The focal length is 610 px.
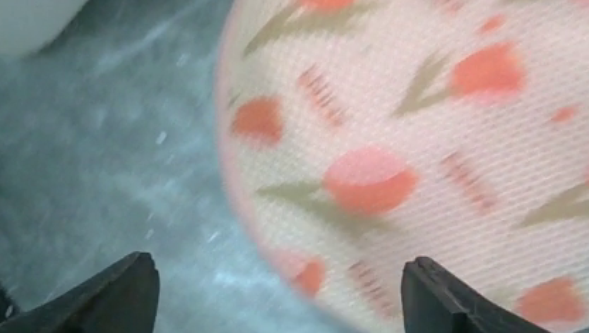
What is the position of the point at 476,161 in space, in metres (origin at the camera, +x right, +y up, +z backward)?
(0.057, 0.001, -0.191)

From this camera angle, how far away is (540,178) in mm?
185

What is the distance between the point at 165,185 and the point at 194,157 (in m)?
0.019

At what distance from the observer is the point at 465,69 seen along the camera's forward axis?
0.191m

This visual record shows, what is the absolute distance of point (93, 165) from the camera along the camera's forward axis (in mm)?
291

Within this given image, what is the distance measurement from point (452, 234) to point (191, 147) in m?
0.130

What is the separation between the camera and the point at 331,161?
0.674ft

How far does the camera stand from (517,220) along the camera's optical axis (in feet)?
0.617

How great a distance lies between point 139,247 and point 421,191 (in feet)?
0.477

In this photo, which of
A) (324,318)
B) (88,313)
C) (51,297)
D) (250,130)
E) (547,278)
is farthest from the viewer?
(51,297)

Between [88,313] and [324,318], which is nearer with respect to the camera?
[88,313]

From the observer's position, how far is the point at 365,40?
20.2cm

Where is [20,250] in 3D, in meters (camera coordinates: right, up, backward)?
(-0.137, -0.042, -0.304)

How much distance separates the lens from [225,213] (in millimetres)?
270

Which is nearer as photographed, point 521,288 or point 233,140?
point 521,288

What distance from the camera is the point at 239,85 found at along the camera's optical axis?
8.59 inches

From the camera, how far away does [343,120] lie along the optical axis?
0.671 feet

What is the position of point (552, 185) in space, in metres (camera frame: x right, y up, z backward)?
(0.078, -0.006, -0.184)

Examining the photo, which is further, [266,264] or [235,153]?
[266,264]

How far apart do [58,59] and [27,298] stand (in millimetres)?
119

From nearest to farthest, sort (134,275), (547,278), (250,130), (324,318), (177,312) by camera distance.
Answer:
(134,275), (547,278), (250,130), (324,318), (177,312)

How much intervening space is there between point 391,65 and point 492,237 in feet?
0.208

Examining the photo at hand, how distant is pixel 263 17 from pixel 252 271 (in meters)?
0.110
